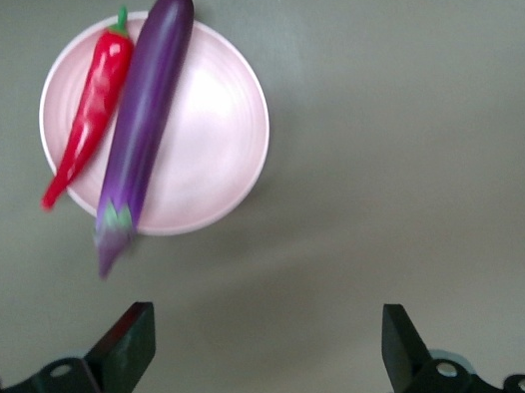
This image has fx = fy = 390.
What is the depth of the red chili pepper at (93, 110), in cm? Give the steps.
Real size ≈ 15.2 cm
Edges: (67, 185), (126, 18)
Apparent size = sqrt((126 - 67)^2 + (185 - 18)^2) = 177 px
Distance from the camera = focal length * real size / apparent size = 390 * 15.2 / 177 = 33.5 cm
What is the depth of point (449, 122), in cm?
42.1
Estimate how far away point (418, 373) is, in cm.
10.7
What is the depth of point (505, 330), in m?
0.485
